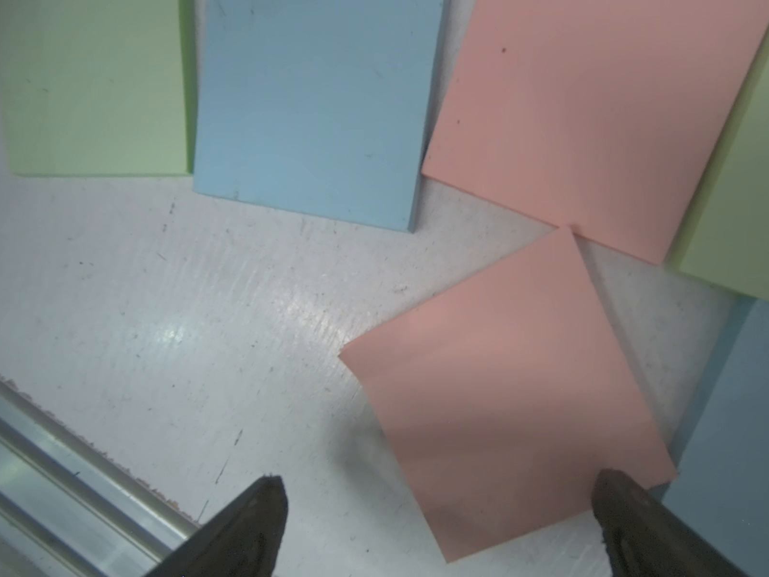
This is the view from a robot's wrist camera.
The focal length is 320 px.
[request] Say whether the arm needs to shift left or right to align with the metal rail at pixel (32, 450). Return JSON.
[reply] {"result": "left"}
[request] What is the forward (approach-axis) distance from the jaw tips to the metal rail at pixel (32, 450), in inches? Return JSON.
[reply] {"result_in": 1.3}
